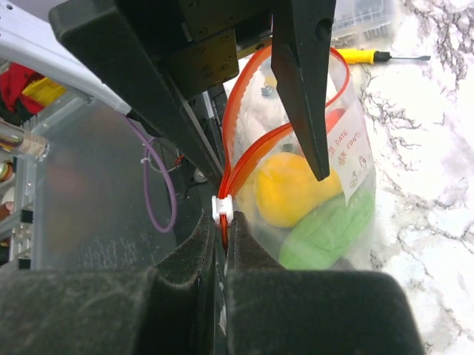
Input: Give the distance from the end effector fingertips to the yellow-handled screwdriver at (363, 56). Use cm.
Output: 36.4
Input: What's the horizontal offset of the red-orange zipper at (248, 151) from the tool tip in this view? Use cm. Use signs: + is right.
Output: 1.2
Input: what's the forward distance to the red-orange zipper at (248, 151) from the fingertips along the approach axis
Use cm.
Output: 3.6
